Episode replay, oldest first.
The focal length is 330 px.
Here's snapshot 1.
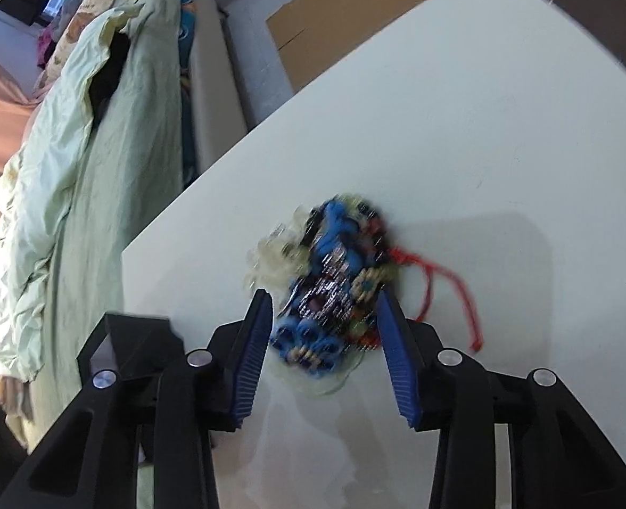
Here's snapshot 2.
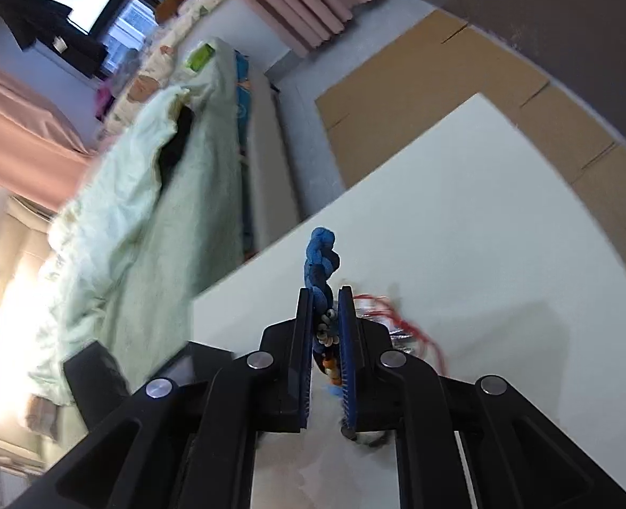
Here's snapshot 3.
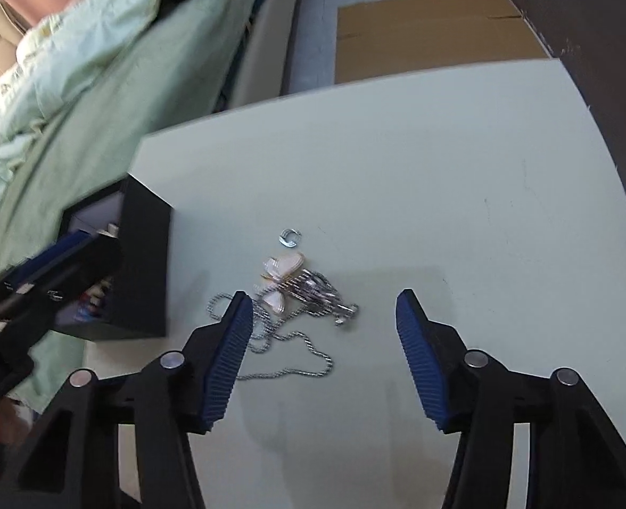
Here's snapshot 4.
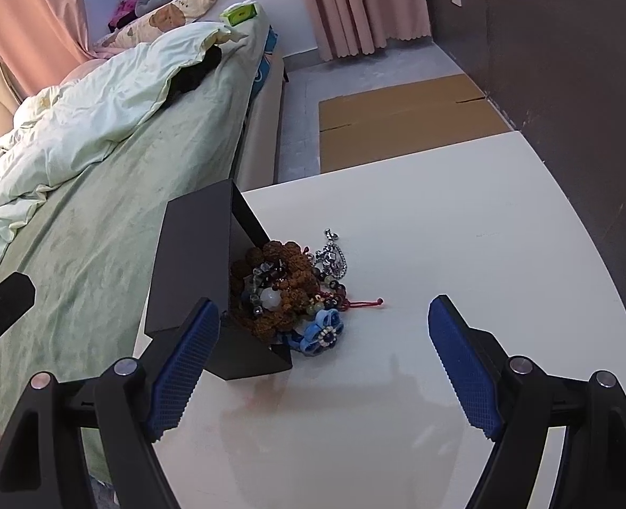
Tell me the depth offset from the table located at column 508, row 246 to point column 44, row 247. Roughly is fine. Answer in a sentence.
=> In this image, point column 44, row 247 is behind the table located at column 508, row 246 by roughly 25 centimetres.
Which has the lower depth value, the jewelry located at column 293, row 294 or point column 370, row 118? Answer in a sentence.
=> The jewelry located at column 293, row 294 and point column 370, row 118 differ in depth, and the closer of them is the jewelry located at column 293, row 294.
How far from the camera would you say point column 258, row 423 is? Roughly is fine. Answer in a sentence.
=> Along the camera's viewing axis, point column 258, row 423 is 23 centimetres out.
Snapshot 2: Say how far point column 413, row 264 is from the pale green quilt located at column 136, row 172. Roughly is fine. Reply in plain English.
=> Straight-line distance, point column 413, row 264 to the pale green quilt located at column 136, row 172: 81 centimetres.
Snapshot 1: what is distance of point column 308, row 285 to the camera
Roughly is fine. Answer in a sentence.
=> Point column 308, row 285 is at a depth of 16 centimetres.
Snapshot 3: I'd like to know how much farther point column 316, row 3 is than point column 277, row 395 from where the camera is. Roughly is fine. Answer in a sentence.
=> Depth-wise, point column 316, row 3 exceeds point column 277, row 395 by 92 centimetres.
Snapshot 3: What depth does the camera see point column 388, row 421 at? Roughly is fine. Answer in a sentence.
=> The z-distance from the camera to point column 388, row 421 is 16 centimetres.
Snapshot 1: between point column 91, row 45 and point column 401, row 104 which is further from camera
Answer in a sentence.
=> Checking point column 91, row 45 against point column 401, row 104, the farther from the camera turns out to be point column 91, row 45.
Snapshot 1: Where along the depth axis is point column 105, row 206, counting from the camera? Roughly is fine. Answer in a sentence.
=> Seen from the camera, point column 105, row 206 lies at a depth of 43 centimetres.
